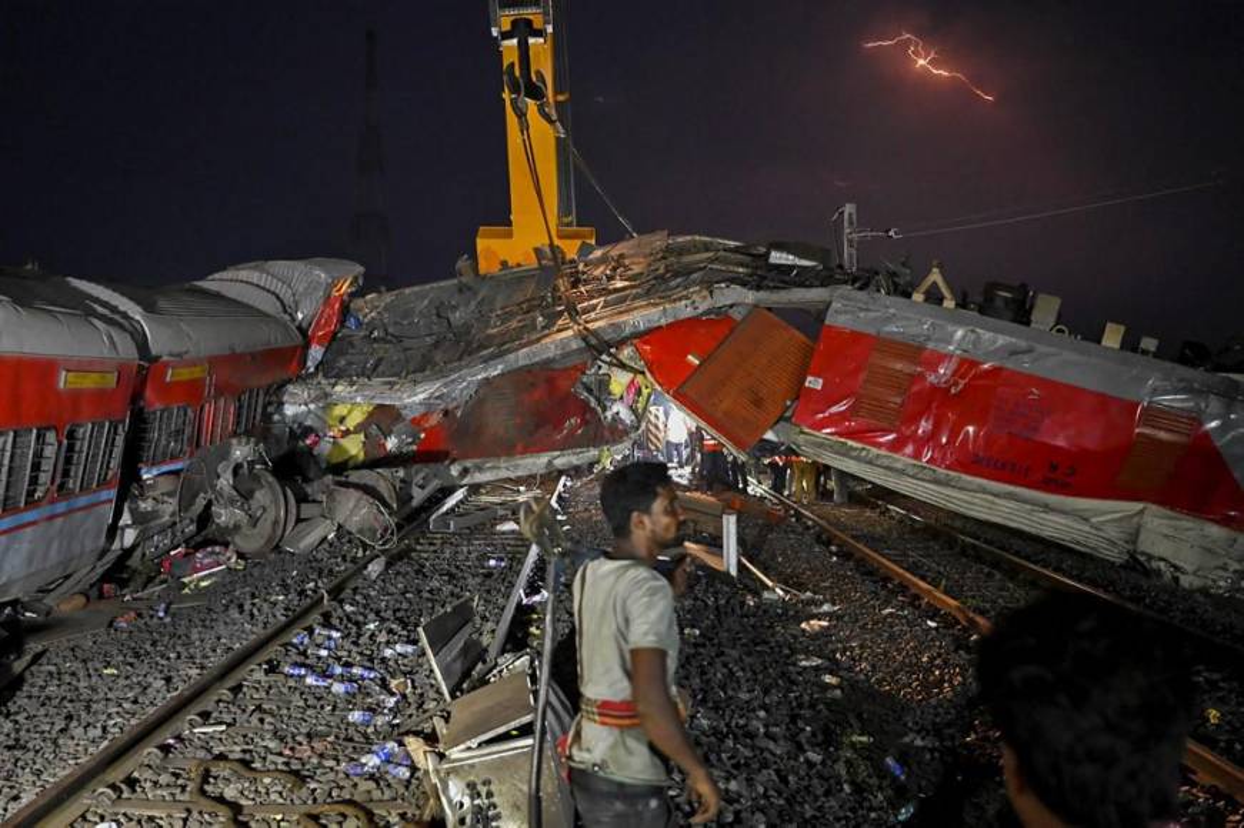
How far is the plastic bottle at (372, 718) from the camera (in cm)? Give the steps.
Edge pixels: (346, 716), (392, 721)
Physical size: about 28.9 cm
Size in the image = sqrt((392 - 346)^2 + (721 - 716)^2) = 46 px
Focal length: about 720 px
Distance from the camera = focal length * physical size / size in the image = 720 * 28.9 / 46 = 452.3 cm
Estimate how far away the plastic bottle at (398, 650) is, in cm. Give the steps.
Edge pixels: (381, 652), (419, 648)
Physical size: about 29.0 cm
Size in the image = sqrt((419 - 381)^2 + (652 - 648)^2) = 38 px
Distance from the camera = focal length * physical size / size in the image = 720 * 29.0 / 38 = 549.5 cm
